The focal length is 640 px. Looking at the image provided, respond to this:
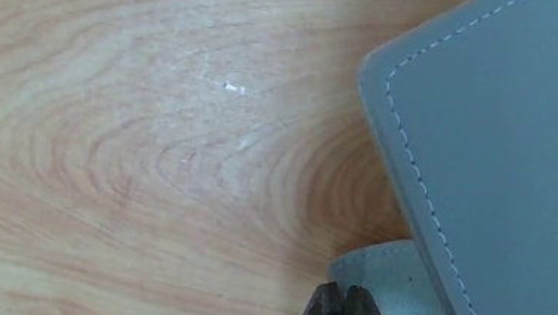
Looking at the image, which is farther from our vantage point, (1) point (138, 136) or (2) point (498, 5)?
(1) point (138, 136)

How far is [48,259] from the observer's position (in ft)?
0.53

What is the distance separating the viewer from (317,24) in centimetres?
14.2

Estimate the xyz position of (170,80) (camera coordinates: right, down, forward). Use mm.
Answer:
(-24, -17, 149)

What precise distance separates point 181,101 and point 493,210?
0.08m

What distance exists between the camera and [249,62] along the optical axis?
0.15 metres

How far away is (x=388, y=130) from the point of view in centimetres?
9.4

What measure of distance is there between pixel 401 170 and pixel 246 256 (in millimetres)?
70

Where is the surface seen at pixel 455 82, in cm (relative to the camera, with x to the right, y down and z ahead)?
(2.8, -1.2, 10.0)

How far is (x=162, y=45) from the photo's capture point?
147 millimetres

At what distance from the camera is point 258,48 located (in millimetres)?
145

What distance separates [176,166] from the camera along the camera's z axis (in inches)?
6.02

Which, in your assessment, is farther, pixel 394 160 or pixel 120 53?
pixel 120 53

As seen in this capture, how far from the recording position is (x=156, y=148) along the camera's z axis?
0.500ft

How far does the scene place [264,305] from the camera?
158mm

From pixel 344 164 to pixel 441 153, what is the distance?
0.169 feet

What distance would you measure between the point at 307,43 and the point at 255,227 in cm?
4.4

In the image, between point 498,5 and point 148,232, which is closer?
point 498,5

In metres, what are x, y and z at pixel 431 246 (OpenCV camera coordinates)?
(0.024, 0.014, 0.097)

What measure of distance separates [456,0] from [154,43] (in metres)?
0.07
